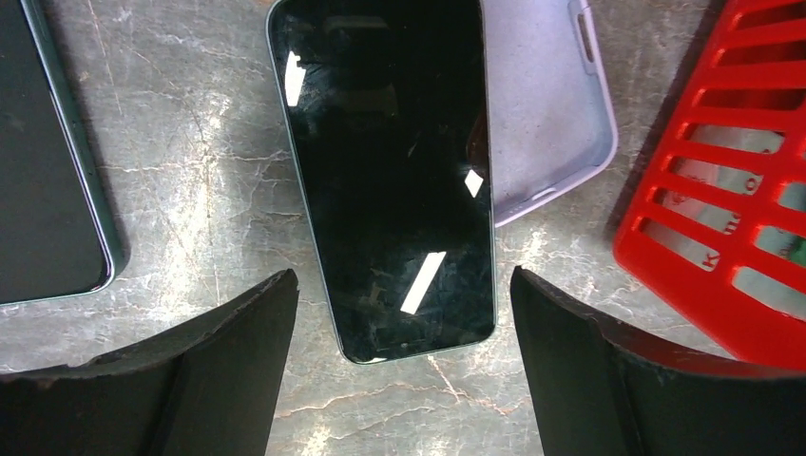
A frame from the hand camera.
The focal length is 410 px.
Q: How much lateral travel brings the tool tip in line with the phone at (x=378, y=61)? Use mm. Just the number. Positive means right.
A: -8
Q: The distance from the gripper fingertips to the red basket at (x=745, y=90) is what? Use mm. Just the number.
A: 145
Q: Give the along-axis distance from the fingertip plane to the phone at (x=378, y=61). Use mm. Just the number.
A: 51
